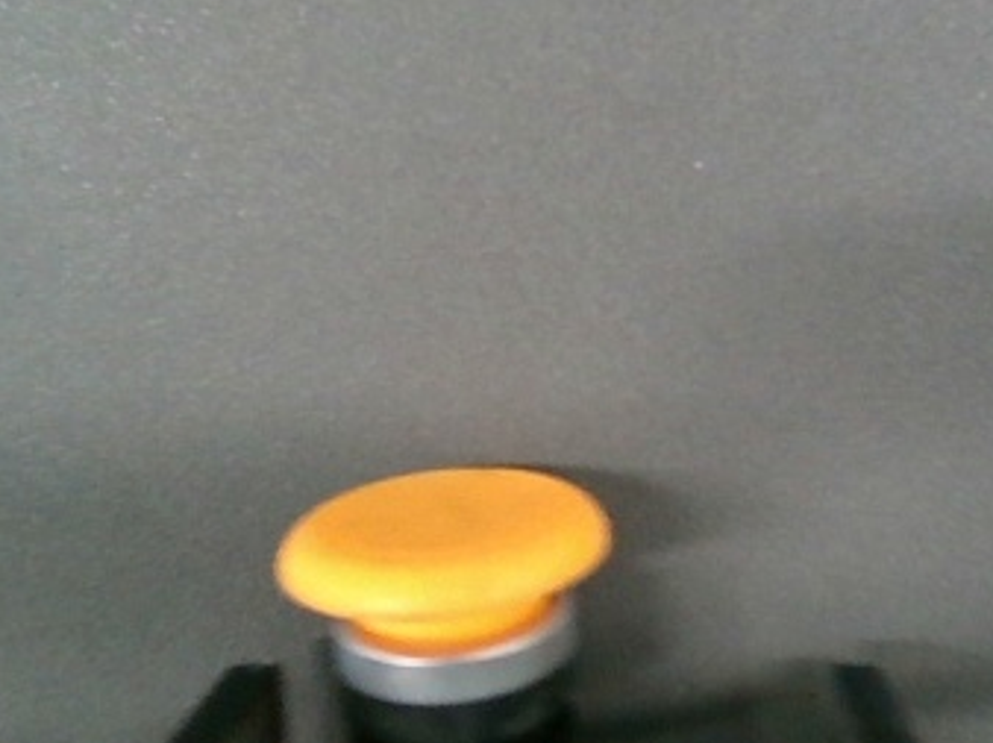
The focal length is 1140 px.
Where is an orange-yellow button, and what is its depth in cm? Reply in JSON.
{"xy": [439, 559], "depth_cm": 13.0}
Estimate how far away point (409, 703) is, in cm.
13.0
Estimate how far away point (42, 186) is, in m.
0.153
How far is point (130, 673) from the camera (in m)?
0.161
